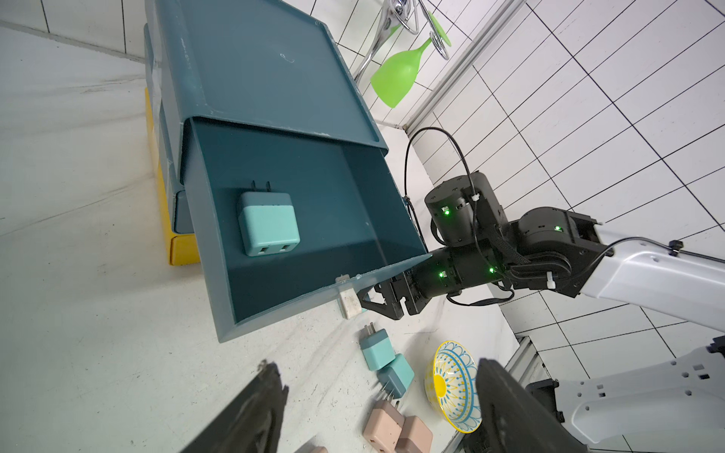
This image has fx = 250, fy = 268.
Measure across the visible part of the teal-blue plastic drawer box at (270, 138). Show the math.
Real size ≈ 19.6 cm
Opposite edges: (176, 174), (364, 103)
Size in pixels = √((364 − 176)² + (174 − 103)²) = 201 px
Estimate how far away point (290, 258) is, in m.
0.217
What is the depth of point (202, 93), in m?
0.163
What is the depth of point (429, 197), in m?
0.277
